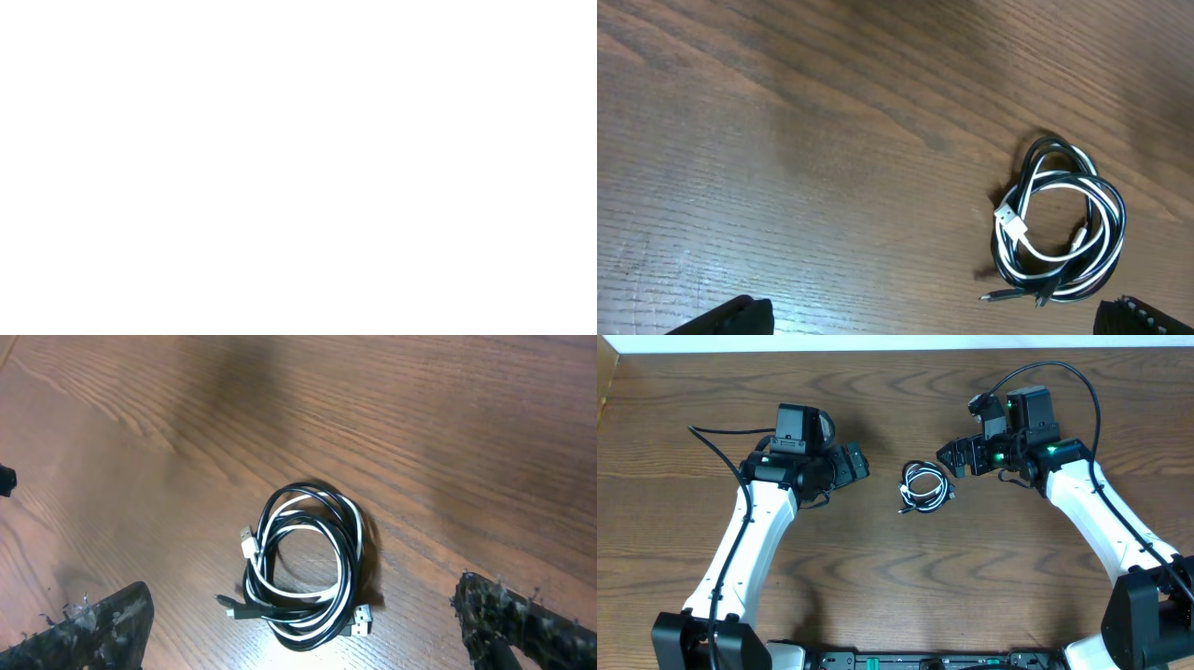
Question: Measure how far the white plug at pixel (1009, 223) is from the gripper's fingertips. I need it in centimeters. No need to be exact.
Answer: 17

